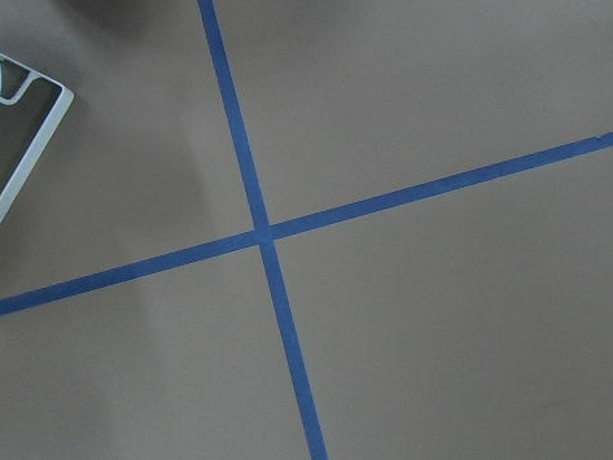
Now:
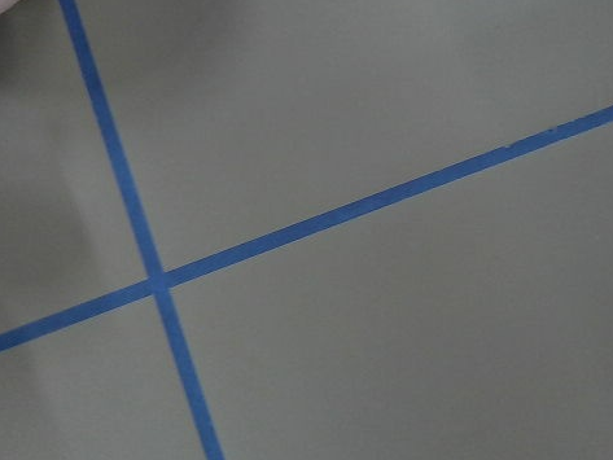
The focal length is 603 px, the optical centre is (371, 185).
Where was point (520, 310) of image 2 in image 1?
[603, 292]
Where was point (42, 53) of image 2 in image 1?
[171, 16]
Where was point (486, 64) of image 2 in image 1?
[582, 58]
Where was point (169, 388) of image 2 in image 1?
[266, 334]
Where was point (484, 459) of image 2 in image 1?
[560, 431]
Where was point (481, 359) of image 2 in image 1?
[563, 335]
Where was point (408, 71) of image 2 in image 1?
[509, 59]
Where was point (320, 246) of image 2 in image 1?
[416, 215]
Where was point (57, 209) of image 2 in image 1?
[175, 158]
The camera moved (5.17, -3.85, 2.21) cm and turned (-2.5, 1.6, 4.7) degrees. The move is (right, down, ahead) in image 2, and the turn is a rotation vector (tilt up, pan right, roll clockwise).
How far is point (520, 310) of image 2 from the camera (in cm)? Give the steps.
Same point in image 1: (603, 292)
Lens distortion: small
Corrected for the turn = (603, 292) rotated by (2.5, -1.6, -4.7) degrees = (589, 246)
Disparity in x = 589 − 520 = 69 px
Pixels from centre = 589 − 371 = 218 px
Depth = (focal length × move right − pixels from centre × move ahead) ÷ disparity = (603 × 5.17 − 218 × 2.21) ÷ 69 = (3117.51 − 481.78) ÷ 69 = 2635.73 ÷ 69 = 38.2 cm
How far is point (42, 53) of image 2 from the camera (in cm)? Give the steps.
Same point in image 1: (171, 16)
Lens distortion: small
Corrected for the turn = (171, 16) rotated by (2.5, -1.6, -4.7) degrees = (135, 4)
Disparity in x = 135 − 42 = 93 px
Pixels from centre = 135 − 371 = -236 px
Depth = (focal length × move right − pixels from centre × move ahead) ÷ disparity = (603 × 5.17 − (-236) × 2.21) ÷ 93 = (3117.51 − (-521.56)) ÷ 93 = 3639.07 ÷ 93 = 39.1 cm
